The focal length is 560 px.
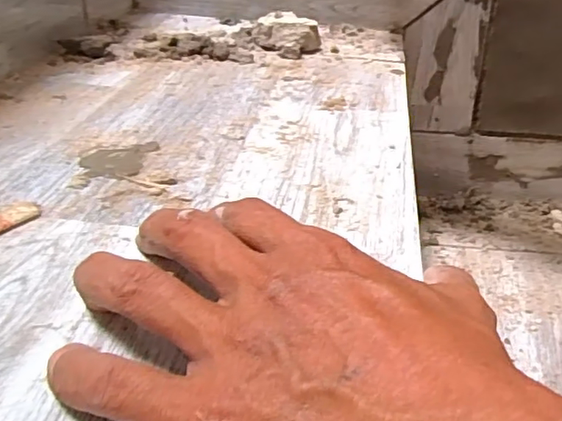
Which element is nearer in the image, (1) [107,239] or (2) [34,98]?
(1) [107,239]

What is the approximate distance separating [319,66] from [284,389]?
34.7 cm

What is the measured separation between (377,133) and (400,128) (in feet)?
0.056

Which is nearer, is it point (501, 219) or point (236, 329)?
point (236, 329)

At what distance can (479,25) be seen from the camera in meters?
0.533

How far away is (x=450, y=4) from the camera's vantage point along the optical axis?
52.7 cm

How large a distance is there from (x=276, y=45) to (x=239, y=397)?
38.2cm

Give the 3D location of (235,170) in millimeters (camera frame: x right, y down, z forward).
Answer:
(-24, -21, 298)

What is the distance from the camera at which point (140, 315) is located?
169 mm

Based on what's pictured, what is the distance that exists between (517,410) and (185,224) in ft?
0.397

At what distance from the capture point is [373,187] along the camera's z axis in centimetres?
28.6

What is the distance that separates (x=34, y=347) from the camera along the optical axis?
19.3cm

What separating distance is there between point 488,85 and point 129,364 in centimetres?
50.8

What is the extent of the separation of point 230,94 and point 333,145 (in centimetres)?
10.2

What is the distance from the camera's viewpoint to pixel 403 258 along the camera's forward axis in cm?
23.6

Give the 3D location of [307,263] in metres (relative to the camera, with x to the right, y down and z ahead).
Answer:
(0.008, 0.016, 0.172)

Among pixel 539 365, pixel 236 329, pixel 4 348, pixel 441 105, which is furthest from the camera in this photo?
pixel 441 105

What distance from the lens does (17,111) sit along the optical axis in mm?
356

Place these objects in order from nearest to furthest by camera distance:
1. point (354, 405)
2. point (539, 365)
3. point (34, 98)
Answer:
point (354, 405)
point (34, 98)
point (539, 365)

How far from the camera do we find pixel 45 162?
301 mm

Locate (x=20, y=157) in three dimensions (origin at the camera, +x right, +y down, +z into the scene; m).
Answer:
(-0.136, -0.028, 0.305)

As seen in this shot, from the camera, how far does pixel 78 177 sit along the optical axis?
0.287m

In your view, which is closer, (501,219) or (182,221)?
(182,221)
